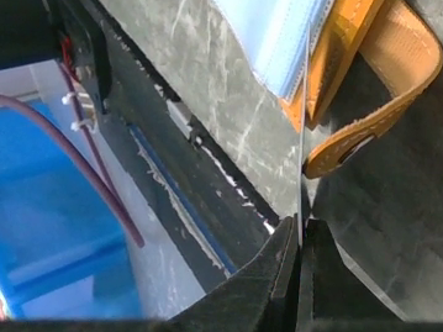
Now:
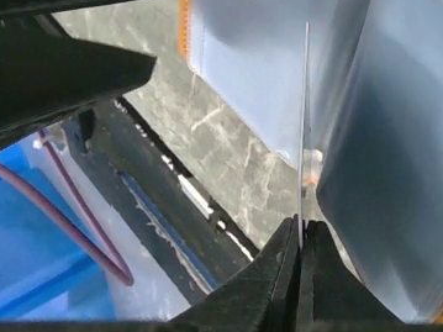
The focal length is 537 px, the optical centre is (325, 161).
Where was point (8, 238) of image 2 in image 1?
[42, 220]
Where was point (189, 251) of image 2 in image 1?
[182, 193]
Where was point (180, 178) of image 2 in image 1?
[170, 104]
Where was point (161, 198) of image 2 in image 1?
[159, 139]
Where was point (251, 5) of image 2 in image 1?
out of view
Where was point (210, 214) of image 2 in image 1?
[191, 133]
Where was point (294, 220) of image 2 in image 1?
on the gripper
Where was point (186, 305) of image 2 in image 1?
[185, 266]
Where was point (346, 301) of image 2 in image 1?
on the gripper
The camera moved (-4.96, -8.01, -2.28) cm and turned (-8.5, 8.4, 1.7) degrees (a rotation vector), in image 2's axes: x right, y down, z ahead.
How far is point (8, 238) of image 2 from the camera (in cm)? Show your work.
Same point in image 1: (42, 220)
Lens distortion: small
Corrected for the turn = (42, 220) rotated by (8.5, -8.4, -1.7) degrees = (-65, 152)
Disparity in y = 152 − 238 = -86 px
Pixels from centre = 152 − 161 = -9 px
Depth = (focal length × move down − pixels from centre × move ahead) ÷ disparity = (537 × (-8.01) − (-9) × (-2.28)) ÷ (-86) = (-4301.37 − 20.52) ÷ (-86) = -4321.89 ÷ (-86) = 50.3 cm
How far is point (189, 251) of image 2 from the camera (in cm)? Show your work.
Same point in image 1: (182, 193)
Lens distortion: small
Corrected for the turn = (182, 193) rotated by (8.5, -8.4, -1.7) degrees = (93, 118)
Disparity in y = 118 − 251 = -133 px
Pixels from centre = 118 − 161 = -43 px
Depth = (focal length × move down − pixels from centre × move ahead) ÷ disparity = (537 × (-8.01) − (-43) × (-2.28)) ÷ (-133) = (-4301.37 − 98.04) ÷ (-133) = -4399.41 ÷ (-133) = 33.1 cm
